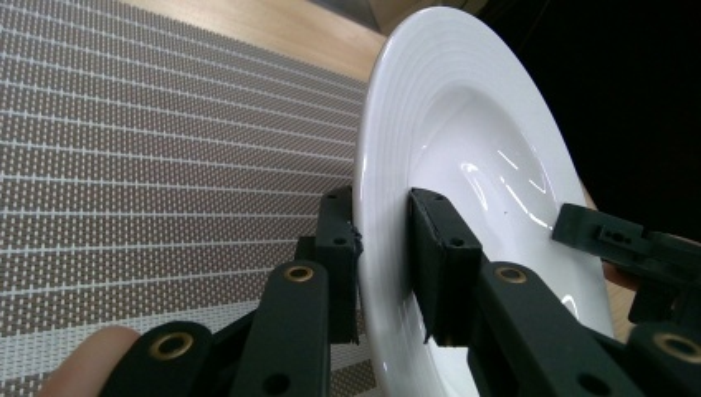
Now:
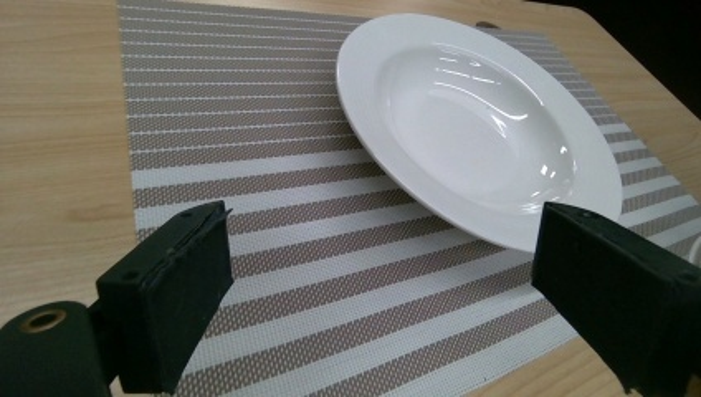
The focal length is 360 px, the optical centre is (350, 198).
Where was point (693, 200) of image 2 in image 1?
hidden
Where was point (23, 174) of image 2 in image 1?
out of view
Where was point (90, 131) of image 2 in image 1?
out of view
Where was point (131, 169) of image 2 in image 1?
out of view
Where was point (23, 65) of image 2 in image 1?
out of view
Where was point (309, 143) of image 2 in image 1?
[218, 282]
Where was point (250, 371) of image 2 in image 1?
out of view
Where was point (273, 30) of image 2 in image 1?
[201, 66]
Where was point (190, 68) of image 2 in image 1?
[25, 111]
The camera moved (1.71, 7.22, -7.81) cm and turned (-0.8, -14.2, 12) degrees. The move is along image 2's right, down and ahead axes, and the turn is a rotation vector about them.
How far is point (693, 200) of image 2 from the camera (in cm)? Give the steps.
Match in image 1: hidden, so can't triangulate
Estimated depth ~ 33.5 cm
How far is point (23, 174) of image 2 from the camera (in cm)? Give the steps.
Match in image 1: out of view, so can't triangulate
Estimated depth ~ 16.2 cm
